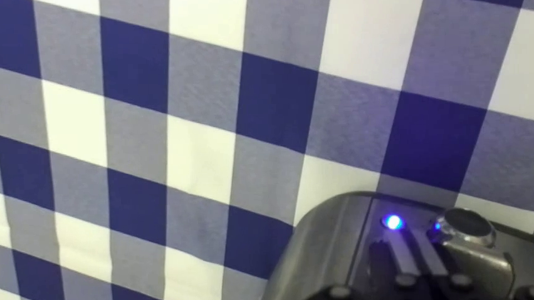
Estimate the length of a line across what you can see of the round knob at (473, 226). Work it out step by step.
Physical size ≈ 2.3 cm
Edge pixels: (439, 216), (495, 234)
Apparent size = √((495 − 439)² + (234 − 216)²) = 59 px
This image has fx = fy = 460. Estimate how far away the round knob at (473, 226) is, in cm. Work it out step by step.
Depth = focal length × physical size / apparent size = 460 × 2.3 / 59 = 17.9 cm
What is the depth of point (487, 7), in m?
0.197
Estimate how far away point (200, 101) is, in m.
0.248
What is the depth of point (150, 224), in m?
0.292
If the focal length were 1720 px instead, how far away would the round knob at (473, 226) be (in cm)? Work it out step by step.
Depth = focal length × physical size / apparent size = 1720 × 2.3 / 59 = 67.1 cm
